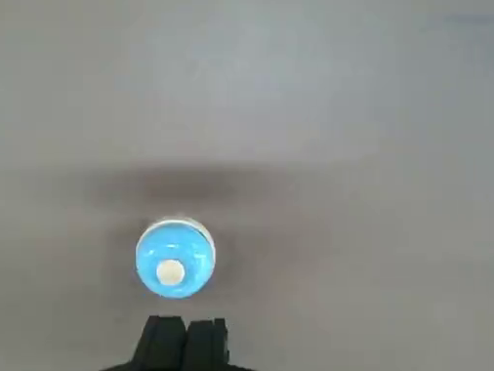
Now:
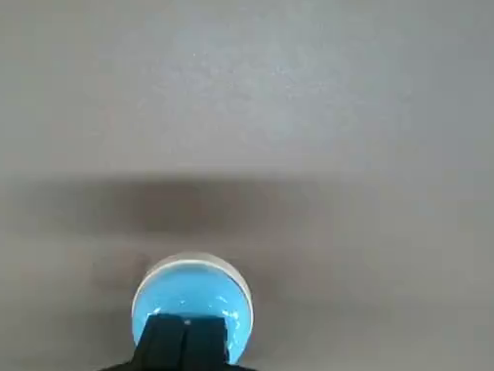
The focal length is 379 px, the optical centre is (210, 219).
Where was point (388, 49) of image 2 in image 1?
[300, 85]
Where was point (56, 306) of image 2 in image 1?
[86, 251]
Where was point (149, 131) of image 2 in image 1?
[147, 137]
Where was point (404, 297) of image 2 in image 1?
[315, 246]
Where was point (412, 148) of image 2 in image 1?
[318, 149]
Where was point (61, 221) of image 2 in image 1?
[90, 194]
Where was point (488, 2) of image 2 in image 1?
[362, 57]
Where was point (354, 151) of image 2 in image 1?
[280, 151]
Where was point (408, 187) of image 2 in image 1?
[316, 174]
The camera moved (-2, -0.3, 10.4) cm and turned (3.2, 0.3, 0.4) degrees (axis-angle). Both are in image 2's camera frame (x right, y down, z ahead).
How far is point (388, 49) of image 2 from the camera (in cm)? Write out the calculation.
Same point in image 1: (300, 85)
Lens distortion: small
With the camera's turn undone = (300, 85) rotated by (-3.2, -0.3, -0.4) degrees = (295, 108)
Parallax in x = 295 − 388 = -93 px
Pixels from centre = 295 − 210 = 85 px
Depth = (focal length × move right − pixels from centre × move ahead) ÷ parallax = (379 × (-2) − 85 × 10.4) ÷ (-93) = (-758 − 884) ÷ (-93) = -1642 ÷ (-93) = 17.7 cm
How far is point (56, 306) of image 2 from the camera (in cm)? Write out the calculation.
Same point in image 1: (86, 251)
Lens distortion: small
With the camera's turn undone = (86, 251) rotated by (-3.2, -0.3, -0.4) degrees = (83, 273)
Parallax in y = 273 − 306 = -33 px
Pixels from centre = 273 − 219 = 54 px
Depth = (focal length × move down − pixels from centre × move ahead) ÷ parallax = (379 × (-0.3) − 54 × 10.4) ÷ (-33) = (-113.7 − 561.6) ÷ (-33) = -675.3 ÷ (-33) = 20.5 cm
